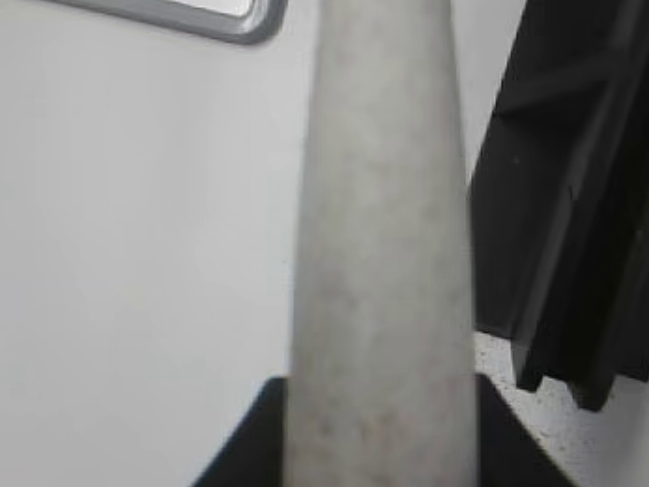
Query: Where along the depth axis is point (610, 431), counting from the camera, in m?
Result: 0.316 meters
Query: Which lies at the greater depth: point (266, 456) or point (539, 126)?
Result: point (539, 126)
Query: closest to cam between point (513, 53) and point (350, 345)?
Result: point (350, 345)
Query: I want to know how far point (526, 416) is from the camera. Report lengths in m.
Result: 0.321 meters
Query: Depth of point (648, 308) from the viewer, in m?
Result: 0.309 meters
